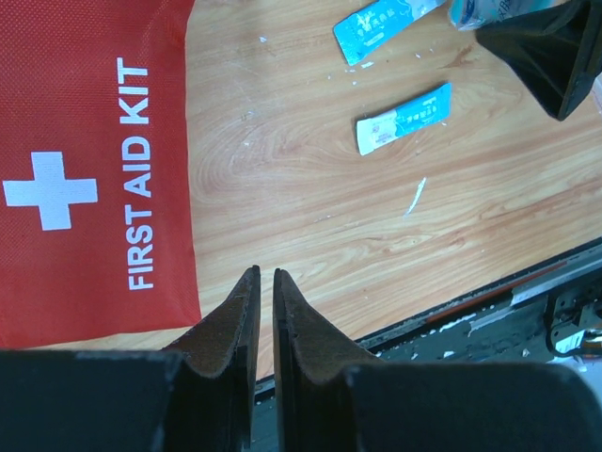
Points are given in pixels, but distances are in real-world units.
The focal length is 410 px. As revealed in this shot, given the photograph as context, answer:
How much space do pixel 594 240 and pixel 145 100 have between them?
1.510ft

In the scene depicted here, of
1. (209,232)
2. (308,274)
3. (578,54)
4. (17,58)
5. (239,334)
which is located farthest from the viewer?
(308,274)

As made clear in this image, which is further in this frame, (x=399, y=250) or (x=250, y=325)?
(x=399, y=250)

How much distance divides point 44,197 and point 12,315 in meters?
0.066

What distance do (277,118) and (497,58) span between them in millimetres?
170

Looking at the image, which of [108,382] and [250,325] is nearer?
[108,382]

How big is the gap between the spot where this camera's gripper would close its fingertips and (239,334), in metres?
0.063

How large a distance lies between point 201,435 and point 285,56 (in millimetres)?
223

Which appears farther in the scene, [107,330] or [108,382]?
[107,330]

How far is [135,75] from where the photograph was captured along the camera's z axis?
0.549ft

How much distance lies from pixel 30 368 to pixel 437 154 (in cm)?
30.8

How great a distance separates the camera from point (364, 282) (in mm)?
323

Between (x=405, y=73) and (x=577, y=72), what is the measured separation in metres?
0.093

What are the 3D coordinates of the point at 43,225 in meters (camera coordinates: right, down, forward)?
(-0.116, 0.000, 0.173)

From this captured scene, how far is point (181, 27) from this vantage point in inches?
7.14

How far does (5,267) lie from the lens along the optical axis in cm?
17.4

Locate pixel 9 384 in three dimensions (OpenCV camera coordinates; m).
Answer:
(-0.023, 0.013, 0.030)

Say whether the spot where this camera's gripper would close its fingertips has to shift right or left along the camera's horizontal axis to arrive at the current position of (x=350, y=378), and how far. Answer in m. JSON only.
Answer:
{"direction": "right", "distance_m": 0.017}

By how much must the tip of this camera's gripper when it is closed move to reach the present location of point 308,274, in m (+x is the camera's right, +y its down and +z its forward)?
(0.018, 0.016, 0.149)

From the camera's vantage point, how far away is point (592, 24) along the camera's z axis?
18.7cm

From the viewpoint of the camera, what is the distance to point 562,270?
1.416ft

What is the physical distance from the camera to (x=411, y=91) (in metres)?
0.277

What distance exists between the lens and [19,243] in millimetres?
172

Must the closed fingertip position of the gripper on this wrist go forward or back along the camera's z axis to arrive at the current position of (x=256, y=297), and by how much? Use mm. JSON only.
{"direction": "back", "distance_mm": 33}

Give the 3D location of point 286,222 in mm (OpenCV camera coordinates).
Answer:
(-10, -2, 274)

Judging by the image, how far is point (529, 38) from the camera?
240 mm

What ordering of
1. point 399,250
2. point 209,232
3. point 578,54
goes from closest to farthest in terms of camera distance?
point 578,54
point 209,232
point 399,250
